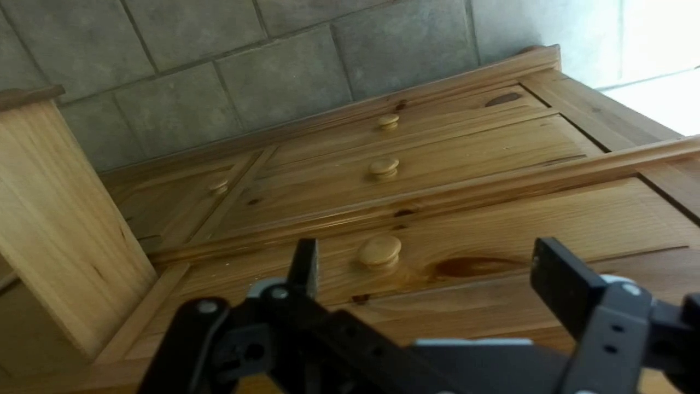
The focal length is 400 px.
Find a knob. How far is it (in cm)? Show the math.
Pixel: (380, 252)
Edges: (357, 255), (400, 246)
Apparent span = √((400 - 357)² + (255 - 246)²) = 44 px
Physical span ≈ 4.4 cm
Distance = focal length × physical span / apparent span = 400 × 4.4 / 44 = 40.0 cm
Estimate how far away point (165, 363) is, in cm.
8.9
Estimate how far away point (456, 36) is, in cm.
91.6
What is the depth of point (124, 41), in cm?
99.3
